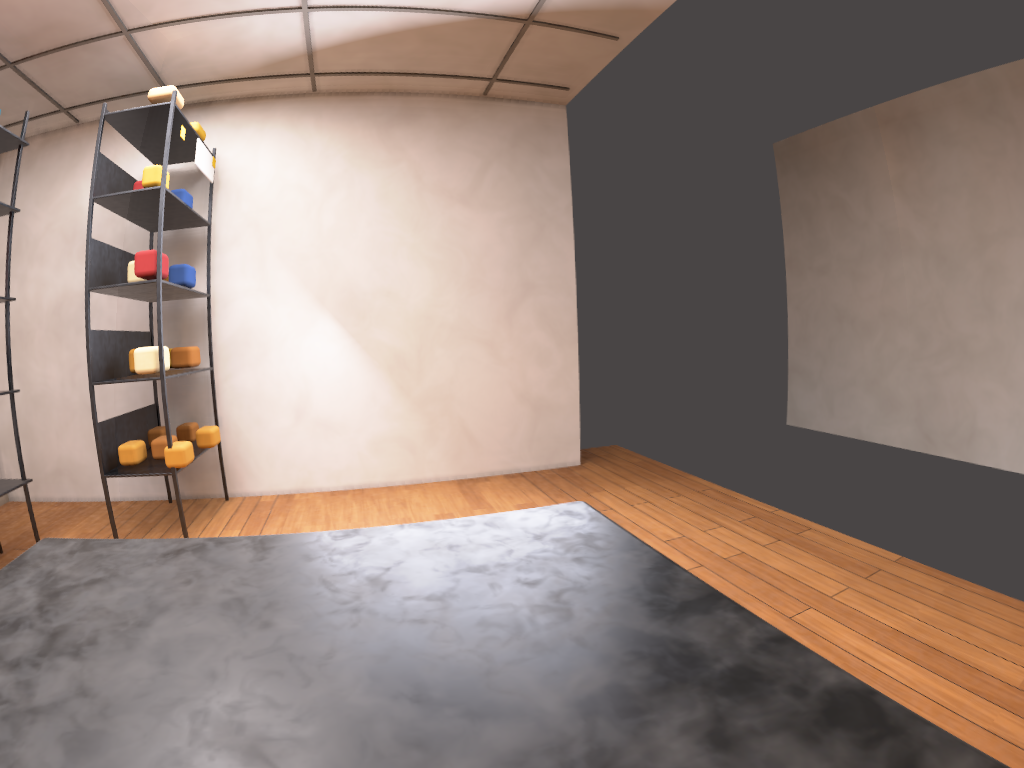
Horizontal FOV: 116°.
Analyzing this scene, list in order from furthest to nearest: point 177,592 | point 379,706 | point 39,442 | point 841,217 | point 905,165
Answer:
1. point 841,217
2. point 905,165
3. point 39,442
4. point 177,592
5. point 379,706

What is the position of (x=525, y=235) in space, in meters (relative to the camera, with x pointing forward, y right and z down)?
(3.721, 0.102, -1.123)

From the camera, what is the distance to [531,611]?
383 mm

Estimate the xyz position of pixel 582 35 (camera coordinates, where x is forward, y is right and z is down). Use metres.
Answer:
(2.636, 0.442, -2.185)

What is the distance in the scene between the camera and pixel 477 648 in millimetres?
332

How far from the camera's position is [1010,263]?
243.8 cm

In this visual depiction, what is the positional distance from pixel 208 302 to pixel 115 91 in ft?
5.794

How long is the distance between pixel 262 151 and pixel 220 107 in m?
0.545

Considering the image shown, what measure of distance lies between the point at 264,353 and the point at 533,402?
6.610 ft

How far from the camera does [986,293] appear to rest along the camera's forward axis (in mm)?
2695

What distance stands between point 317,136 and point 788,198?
470.1cm

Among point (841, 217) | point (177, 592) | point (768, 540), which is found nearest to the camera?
point (177, 592)

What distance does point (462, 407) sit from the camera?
3.690 meters

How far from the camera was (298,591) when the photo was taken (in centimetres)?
40.9

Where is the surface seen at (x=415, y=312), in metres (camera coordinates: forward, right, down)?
(3.530, -0.685, -0.508)

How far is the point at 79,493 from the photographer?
2.831m

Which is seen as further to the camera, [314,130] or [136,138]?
[314,130]

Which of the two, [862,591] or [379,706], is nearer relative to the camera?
[379,706]

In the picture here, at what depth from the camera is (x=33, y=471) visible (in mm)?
2680

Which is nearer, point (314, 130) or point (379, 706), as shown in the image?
point (379, 706)

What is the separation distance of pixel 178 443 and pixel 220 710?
257.3cm

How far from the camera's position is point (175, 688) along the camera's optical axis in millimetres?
247

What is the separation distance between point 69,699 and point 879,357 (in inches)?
205.56
